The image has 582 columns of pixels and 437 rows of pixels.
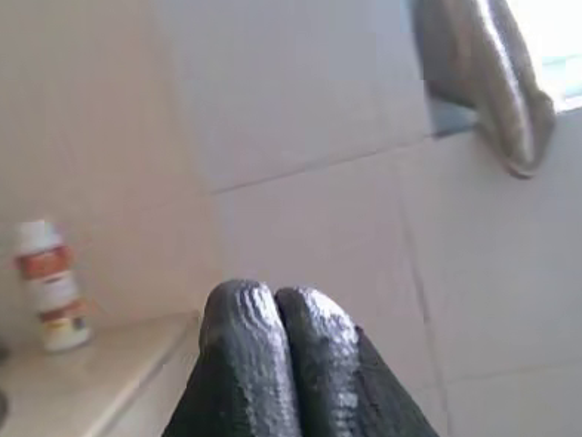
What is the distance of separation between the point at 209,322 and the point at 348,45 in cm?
54.6

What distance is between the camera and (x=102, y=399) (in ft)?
1.365

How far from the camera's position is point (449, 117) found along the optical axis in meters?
0.592

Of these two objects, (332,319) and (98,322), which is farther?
(98,322)

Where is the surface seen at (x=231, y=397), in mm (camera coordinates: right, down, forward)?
(-6, 19, 63)

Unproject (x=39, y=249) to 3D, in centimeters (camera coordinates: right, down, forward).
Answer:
(-24.7, 3.0, 57.3)

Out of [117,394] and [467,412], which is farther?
[467,412]

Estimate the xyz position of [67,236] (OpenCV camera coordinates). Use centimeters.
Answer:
(-24.6, 2.0, 64.7)

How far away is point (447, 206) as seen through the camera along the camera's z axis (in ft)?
1.950

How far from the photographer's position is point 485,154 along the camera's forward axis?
58.2 centimetres

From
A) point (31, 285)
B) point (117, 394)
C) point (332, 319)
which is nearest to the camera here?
point (332, 319)

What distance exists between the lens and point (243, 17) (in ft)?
1.981

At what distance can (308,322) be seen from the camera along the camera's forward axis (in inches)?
3.05

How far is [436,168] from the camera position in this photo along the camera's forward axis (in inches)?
23.29

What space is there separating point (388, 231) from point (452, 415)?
0.651 feet

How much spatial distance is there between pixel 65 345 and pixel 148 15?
344mm

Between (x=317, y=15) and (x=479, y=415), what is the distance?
1.398 ft

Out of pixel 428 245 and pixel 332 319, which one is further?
pixel 428 245

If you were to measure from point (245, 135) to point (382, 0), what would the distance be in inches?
7.13

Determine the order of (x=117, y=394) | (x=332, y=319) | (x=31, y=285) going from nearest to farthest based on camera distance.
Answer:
(x=332, y=319) < (x=117, y=394) < (x=31, y=285)

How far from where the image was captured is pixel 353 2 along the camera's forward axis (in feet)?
1.930

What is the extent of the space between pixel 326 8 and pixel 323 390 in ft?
1.874

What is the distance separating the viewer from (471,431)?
616mm
